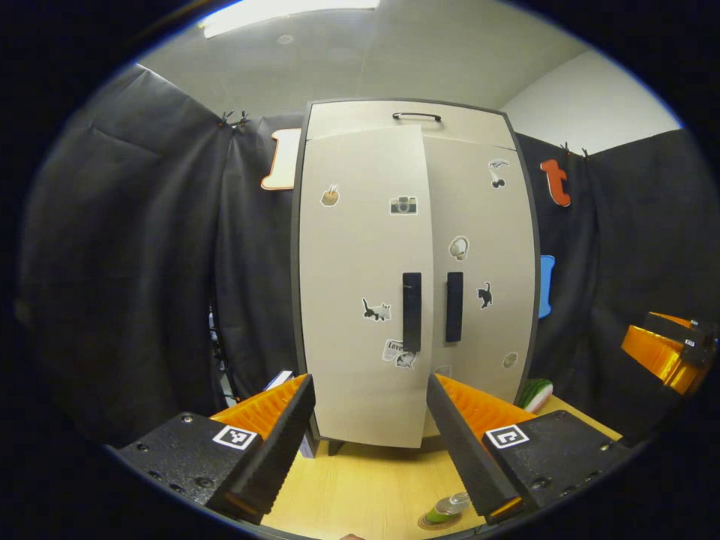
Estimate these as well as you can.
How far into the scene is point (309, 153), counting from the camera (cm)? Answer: 40.6 cm
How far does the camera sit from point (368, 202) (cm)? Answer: 35.4 cm
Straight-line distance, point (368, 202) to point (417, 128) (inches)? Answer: 6.6 in
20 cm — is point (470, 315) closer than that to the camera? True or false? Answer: false
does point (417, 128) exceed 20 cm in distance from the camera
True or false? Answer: true
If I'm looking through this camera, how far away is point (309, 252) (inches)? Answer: 15.5 in
